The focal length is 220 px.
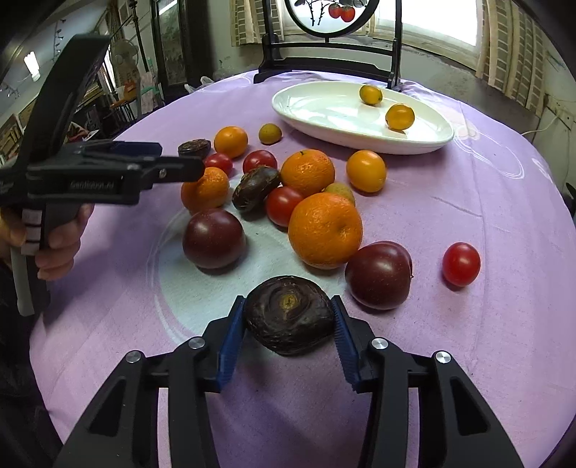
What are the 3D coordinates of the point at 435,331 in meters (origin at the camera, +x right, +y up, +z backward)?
(0.090, -0.053, -0.108)

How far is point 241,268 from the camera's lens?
0.15m

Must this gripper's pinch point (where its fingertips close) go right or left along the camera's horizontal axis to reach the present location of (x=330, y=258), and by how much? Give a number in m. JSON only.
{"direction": "right", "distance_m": 0.022}

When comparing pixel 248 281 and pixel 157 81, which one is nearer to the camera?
pixel 248 281

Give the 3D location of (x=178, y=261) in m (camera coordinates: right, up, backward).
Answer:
(-0.083, -0.013, -0.152)

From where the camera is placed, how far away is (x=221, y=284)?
14.0cm

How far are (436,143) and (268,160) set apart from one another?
0.565 ft

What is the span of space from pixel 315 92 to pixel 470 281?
359 mm

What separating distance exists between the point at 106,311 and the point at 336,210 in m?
0.19

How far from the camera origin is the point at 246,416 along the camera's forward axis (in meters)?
0.09

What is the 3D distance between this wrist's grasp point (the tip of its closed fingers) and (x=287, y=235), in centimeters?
5.4

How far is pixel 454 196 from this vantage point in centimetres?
17.5

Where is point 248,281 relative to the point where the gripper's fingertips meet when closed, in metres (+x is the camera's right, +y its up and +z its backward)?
(-0.027, 0.013, -0.011)

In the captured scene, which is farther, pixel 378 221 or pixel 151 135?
pixel 151 135

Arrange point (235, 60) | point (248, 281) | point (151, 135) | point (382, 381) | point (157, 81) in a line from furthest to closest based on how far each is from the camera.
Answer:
point (157, 81) > point (235, 60) > point (151, 135) > point (248, 281) > point (382, 381)

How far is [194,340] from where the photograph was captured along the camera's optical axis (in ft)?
0.25

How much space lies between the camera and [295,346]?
98 millimetres

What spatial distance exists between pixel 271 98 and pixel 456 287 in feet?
1.33

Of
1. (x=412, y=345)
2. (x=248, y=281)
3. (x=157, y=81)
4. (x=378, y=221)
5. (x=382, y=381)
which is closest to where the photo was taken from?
(x=382, y=381)

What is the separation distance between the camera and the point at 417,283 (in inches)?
5.07

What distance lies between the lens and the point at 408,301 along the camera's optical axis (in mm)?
122

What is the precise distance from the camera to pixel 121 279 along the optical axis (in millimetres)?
144

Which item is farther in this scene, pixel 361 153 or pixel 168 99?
pixel 168 99

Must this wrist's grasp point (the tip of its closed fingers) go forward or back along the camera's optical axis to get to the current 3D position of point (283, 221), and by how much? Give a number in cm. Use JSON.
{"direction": "forward", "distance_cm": 2.4}

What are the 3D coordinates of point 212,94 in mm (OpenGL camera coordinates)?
(-177, 351, -407)

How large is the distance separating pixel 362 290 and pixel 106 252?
22.3 centimetres

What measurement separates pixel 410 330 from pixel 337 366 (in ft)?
0.16
